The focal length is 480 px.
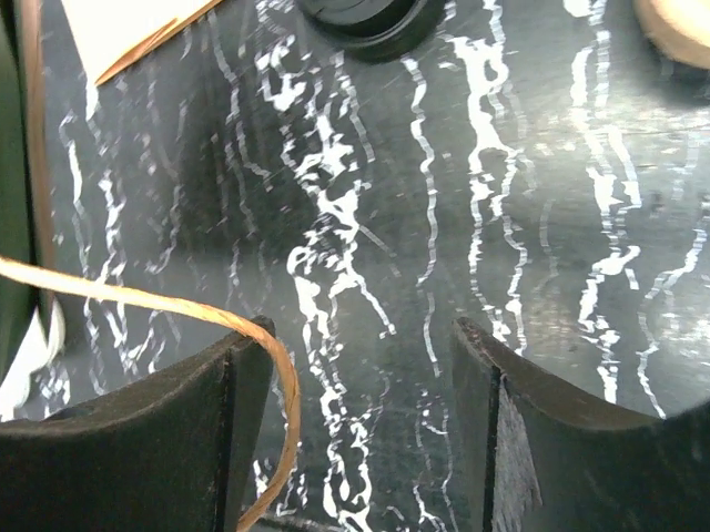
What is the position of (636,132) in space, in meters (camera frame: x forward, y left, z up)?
(0.232, -0.141, 0.067)

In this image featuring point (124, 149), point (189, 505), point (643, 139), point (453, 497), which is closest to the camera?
point (189, 505)

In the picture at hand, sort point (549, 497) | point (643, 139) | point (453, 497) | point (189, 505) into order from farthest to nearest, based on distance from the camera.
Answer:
point (453, 497) → point (643, 139) → point (189, 505) → point (549, 497)

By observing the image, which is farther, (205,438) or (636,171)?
(636,171)

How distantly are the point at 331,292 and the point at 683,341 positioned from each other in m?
0.209

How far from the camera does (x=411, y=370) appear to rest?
31.1cm

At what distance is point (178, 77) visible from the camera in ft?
1.184

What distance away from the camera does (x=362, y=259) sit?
0.315m

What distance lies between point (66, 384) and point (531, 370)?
1.697ft

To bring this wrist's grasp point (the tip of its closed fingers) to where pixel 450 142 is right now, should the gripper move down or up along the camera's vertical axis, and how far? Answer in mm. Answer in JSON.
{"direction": "up", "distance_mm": 91}

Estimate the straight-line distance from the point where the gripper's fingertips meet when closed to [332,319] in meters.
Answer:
0.186

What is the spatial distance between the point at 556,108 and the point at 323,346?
0.211m

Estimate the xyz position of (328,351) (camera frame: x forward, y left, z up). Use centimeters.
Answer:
(33.9, 1.8, -6.0)

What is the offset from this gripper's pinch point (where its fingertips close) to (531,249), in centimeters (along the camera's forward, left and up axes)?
(11.5, -9.8, 2.8)

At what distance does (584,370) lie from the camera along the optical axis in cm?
26.1

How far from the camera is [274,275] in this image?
350 millimetres

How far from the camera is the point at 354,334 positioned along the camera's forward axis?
0.327m

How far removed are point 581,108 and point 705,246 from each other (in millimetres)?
92

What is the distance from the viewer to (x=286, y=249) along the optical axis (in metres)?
0.341

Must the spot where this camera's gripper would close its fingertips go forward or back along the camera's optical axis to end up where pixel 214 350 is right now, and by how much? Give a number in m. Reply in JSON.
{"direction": "back", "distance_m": 0.035}

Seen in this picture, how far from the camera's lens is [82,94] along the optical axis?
16.16 inches

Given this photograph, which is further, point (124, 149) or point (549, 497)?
point (124, 149)

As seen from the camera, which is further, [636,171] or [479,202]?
[479,202]

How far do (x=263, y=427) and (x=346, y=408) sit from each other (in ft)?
0.262

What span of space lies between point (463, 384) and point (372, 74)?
0.224m

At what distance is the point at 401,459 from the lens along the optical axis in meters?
0.325

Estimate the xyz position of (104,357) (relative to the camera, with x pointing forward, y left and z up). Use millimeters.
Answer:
(455, 230, -85)
